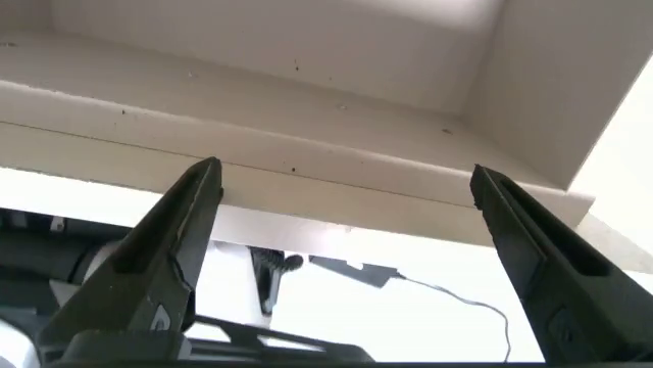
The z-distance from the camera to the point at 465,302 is 34 inches.
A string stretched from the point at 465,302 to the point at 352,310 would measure 12 inches.
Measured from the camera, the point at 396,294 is 33 inches away.
